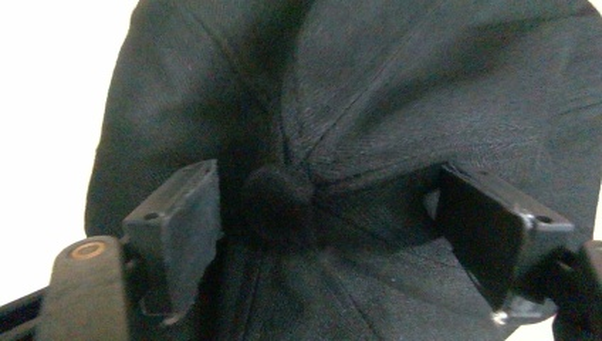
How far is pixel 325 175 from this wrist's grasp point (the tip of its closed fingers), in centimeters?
2.1

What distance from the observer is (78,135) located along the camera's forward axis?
0.412 feet

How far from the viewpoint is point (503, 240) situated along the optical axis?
0.071 m

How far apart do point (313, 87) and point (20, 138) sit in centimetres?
11.7

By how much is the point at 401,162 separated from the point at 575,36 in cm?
9.2

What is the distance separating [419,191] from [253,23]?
7.3 cm

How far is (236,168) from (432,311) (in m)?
0.083

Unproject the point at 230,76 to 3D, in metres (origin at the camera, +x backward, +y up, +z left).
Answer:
(-0.092, 0.028, 0.021)

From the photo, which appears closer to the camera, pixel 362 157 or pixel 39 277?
pixel 362 157

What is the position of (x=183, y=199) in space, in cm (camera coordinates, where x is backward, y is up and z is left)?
(-7.3, -0.7, 2.8)

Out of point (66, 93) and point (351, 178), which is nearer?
point (351, 178)

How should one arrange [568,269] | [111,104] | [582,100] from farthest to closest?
[582,100], [111,104], [568,269]

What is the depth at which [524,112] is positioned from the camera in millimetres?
109

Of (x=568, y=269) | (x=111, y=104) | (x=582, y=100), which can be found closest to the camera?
(x=568, y=269)

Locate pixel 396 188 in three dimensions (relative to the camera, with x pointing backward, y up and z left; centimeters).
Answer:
(-9.7, -0.5, -3.0)

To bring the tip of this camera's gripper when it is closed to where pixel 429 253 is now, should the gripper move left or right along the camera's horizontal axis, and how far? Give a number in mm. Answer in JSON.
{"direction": "right", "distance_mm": 34}

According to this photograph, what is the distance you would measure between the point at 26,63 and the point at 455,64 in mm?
160

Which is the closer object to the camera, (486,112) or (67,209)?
(486,112)

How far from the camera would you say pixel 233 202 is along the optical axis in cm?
9.6

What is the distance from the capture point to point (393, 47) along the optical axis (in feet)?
0.325

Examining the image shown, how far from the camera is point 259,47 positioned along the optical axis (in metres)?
0.092

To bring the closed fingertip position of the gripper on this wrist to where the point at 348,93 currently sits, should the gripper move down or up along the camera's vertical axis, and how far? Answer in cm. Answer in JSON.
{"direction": "up", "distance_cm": 3.1}

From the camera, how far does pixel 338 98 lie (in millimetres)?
95

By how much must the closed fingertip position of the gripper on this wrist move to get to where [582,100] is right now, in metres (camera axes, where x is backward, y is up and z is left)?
(-0.007, 0.035, -0.101)

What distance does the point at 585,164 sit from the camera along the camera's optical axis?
0.125 meters

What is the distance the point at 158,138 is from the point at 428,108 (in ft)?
0.273

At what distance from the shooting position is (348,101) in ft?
0.312
